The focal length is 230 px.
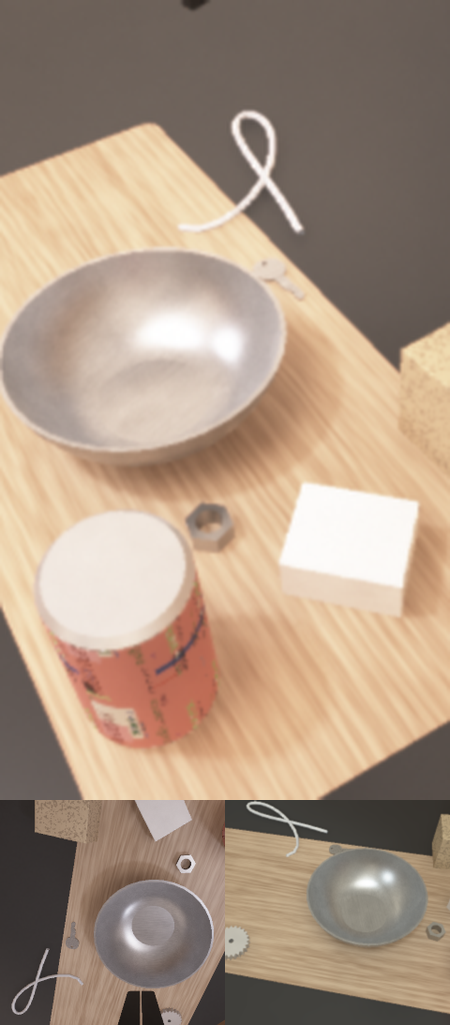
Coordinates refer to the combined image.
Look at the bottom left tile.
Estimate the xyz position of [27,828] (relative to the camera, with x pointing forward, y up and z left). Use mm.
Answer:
(384, 123, 124)

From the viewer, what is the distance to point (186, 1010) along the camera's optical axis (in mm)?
450

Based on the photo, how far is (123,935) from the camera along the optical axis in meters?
0.405

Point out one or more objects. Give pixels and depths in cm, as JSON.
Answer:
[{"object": "box", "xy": [161, 805], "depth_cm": 31.2}, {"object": "gear", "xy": [171, 1019], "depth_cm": 44.9}, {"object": "nut", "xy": [190, 864], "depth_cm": 34.9}, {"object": "bowl", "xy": [154, 934], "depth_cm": 40.1}, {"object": "key", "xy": [72, 939], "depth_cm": 43.0}]

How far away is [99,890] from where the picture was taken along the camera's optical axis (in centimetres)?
39.6

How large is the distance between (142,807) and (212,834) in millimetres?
114

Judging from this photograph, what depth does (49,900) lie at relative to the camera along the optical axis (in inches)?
16.40

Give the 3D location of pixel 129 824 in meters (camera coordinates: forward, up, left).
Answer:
(0.357, 0.129, -0.029)

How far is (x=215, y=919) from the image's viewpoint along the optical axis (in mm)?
379

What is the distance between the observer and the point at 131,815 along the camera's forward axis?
35.2cm

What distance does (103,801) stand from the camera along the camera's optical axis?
0.353 meters

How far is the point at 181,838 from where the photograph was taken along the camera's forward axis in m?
0.349
